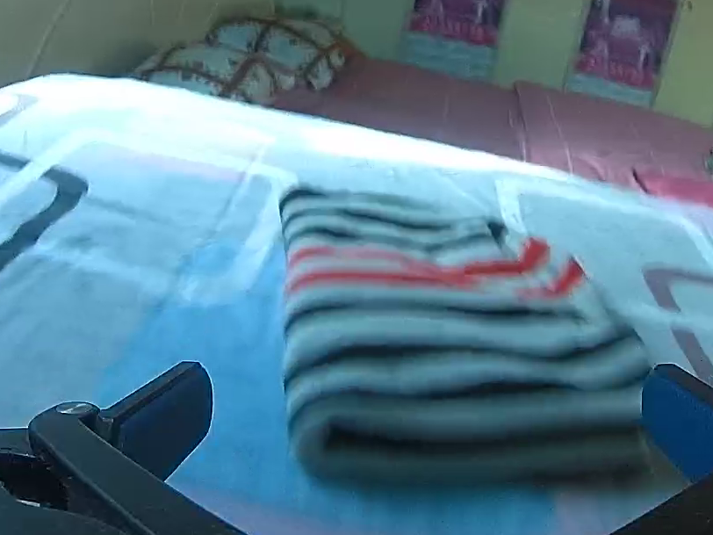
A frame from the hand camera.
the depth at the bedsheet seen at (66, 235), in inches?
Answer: About 18.4 inches
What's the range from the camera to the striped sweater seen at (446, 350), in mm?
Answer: About 375 millimetres
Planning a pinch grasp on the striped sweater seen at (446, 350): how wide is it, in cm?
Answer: About 21.9 centimetres
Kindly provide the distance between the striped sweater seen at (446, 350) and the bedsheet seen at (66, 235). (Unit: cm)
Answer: About 31.7 centimetres
